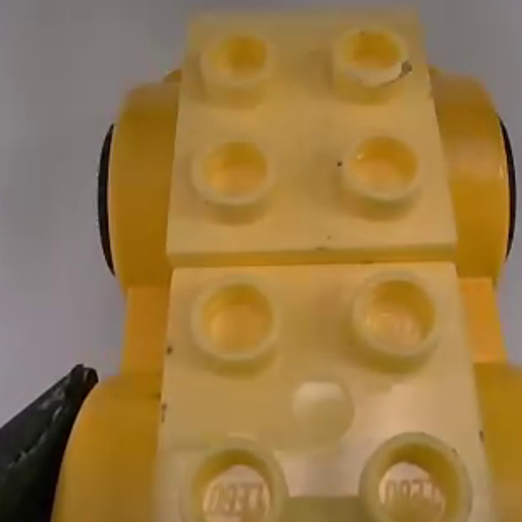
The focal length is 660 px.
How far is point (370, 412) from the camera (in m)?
0.067
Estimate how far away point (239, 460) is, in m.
0.063
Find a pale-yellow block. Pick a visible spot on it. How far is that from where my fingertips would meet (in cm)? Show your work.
Where the fingertips would meet: pixel (300, 405), depth ≈ 9.5 cm
Pale-yellow block: pixel (322, 426), depth ≈ 6.6 cm
Ahead = object depth - fingertip depth = 6.6 - 9.5 = -2.9 cm
Right of the fingertips ≈ 0.2 cm
Down from the fingertips ≈ -0.8 cm
Straight-line distance = sqrt(ahead^2 + right^2 + down^2) = sqrt((-2.9)^2 + 0.2^2 + (-0.8)^2) = 3.0 cm
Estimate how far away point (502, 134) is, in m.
0.099
